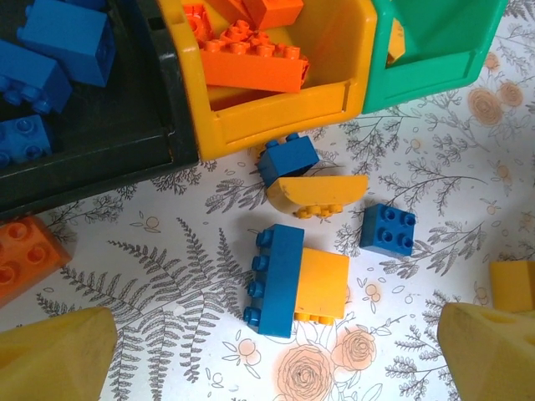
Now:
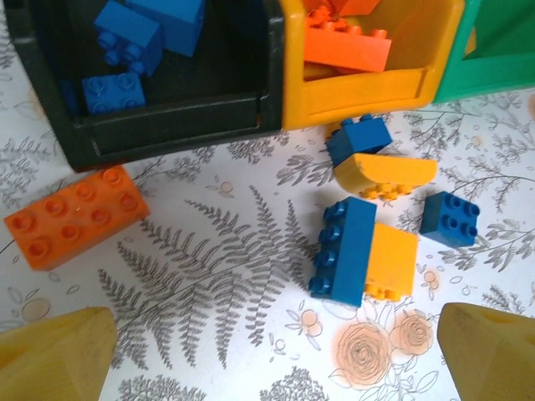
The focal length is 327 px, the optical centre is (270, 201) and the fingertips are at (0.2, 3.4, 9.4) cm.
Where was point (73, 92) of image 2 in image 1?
out of view
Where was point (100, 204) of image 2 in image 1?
[8, 261]
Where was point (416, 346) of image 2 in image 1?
[359, 361]
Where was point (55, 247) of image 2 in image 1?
out of view
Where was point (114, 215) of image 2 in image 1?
[24, 270]
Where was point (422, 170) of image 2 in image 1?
[352, 187]
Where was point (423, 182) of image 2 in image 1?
[354, 199]
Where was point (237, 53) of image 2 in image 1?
[150, 80]
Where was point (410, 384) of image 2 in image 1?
[355, 400]
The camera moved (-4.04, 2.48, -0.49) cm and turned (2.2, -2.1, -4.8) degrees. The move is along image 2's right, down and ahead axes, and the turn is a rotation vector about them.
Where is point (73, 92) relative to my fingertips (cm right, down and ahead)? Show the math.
In image 1: out of view, so can't triangulate
Estimated depth ≈ 16.8 cm
Right of the camera ≈ -10.3 cm
Down from the camera ≈ -5.7 cm
Offset = (right, down, depth) - fingertips = (-10.3, -5.7, 16.8) - (0.2, 3.4, 9.4) = (-10.5, -9.1, 7.4) cm
If I closed now, would that point be between the fingertips? no
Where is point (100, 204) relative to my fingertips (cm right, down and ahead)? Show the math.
In image 1: (8, 261)
Lens distortion: small
Corrected for the turn = (8, 261) rotated by (-2.2, 2.1, 4.8) degrees = (21, 251)
Disparity in x = 21 - 100 = -79 px
Pixels from centre = 21 - 270 = -249 px
Depth = (focal length × move right - pixels from centre × move ahead) / disparity = (327 × (-4.04) - (-249) × (-0.49)) / (-79) = (-1321.08 - 122.01) / (-79) = -1443.09 / (-79) = 18.3 cm
Right of the camera = (x - centre x) × depth / focal length = (100 - 270) × 18.3 / 327 = -9.5 cm
Down from the camera = (y - centre y) × depth / focal length = (204 - 201) × 18.3 / 327 = 0.2 cm
Offset = (right, down, depth) - fingertips = (-9.5, 0.2, 18.3) - (0.2, 3.4, 9.4) = (-9.7, -3.2, 8.9) cm
If I closed now, would that point be between the fingertips? no
